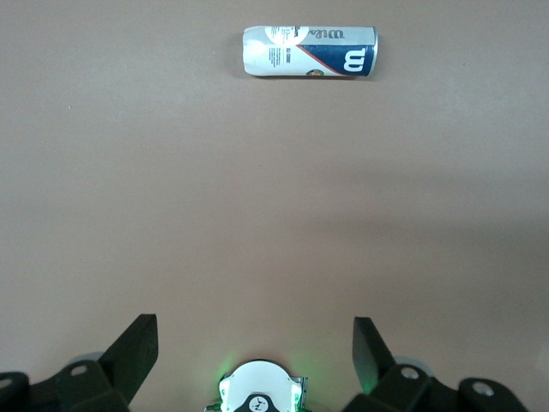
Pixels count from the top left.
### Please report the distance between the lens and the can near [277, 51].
~51.9cm

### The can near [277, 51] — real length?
~21.0cm

